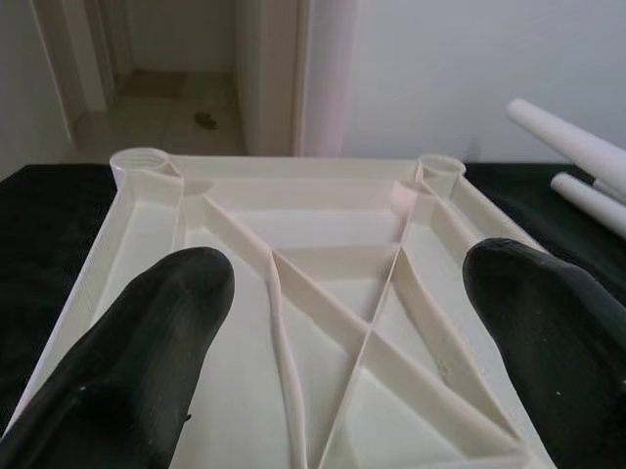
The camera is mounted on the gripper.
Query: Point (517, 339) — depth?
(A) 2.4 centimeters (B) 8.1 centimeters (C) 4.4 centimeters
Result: B
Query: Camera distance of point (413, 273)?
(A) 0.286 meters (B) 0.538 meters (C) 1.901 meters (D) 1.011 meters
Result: A
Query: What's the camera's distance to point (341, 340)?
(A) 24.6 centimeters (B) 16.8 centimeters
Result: A
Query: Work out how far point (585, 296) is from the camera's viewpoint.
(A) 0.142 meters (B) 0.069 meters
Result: B
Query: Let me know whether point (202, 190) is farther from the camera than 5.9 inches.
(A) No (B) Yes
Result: B
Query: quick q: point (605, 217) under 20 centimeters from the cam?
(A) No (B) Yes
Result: A
